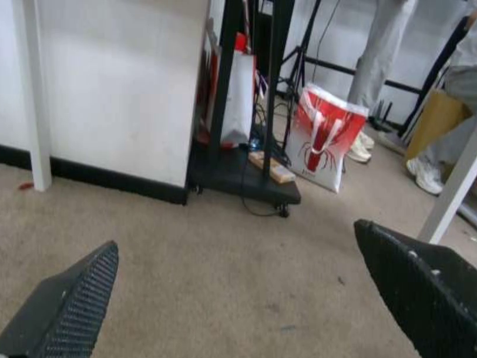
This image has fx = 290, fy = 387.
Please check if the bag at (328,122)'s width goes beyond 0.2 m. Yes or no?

Yes.

